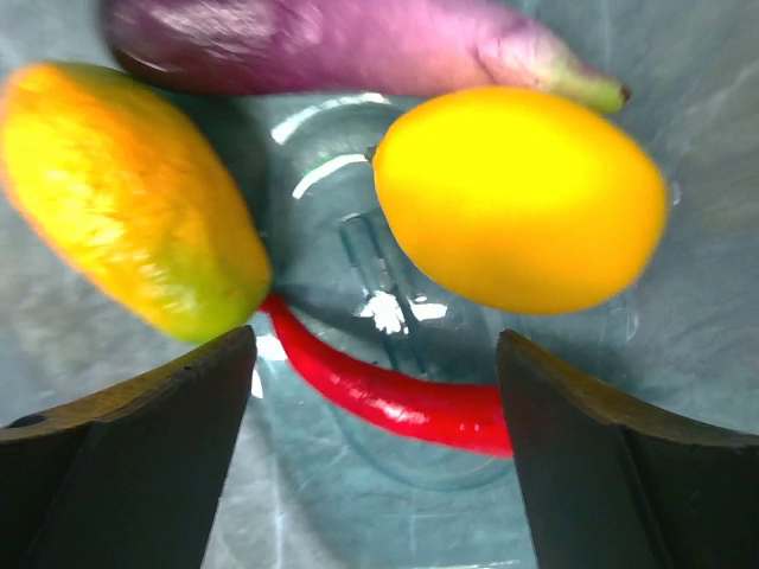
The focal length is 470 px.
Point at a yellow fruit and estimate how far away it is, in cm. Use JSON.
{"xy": [112, 174], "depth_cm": 14.4}
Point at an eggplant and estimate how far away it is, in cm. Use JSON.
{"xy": [404, 48], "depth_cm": 13.3}
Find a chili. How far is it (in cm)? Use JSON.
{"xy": [454, 415], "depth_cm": 16.8}
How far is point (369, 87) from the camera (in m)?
0.143
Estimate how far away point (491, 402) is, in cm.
16.8
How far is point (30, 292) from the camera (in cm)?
24.1
